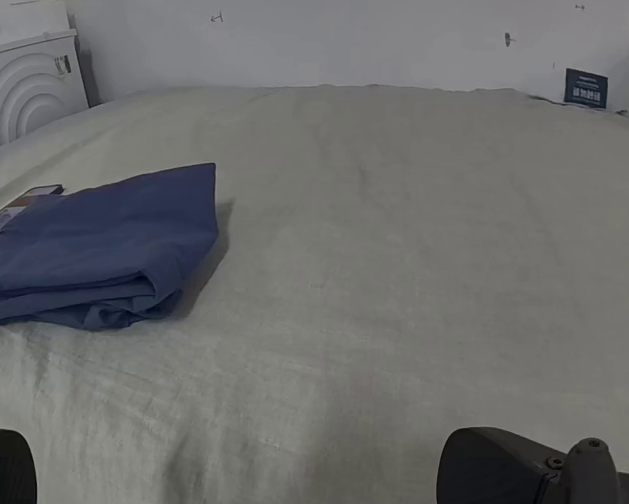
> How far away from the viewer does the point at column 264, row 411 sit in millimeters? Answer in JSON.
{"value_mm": 180}
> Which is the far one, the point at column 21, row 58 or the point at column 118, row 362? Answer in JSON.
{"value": "point at column 21, row 58"}
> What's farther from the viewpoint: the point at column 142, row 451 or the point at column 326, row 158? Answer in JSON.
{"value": "point at column 326, row 158"}
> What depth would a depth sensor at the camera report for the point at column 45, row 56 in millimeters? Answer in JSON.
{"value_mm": 963}
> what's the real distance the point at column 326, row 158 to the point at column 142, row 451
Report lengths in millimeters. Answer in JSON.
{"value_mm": 397}
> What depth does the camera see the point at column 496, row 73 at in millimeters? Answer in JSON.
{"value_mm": 1035}
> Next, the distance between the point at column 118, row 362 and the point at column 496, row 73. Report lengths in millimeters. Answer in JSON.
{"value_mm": 1284}
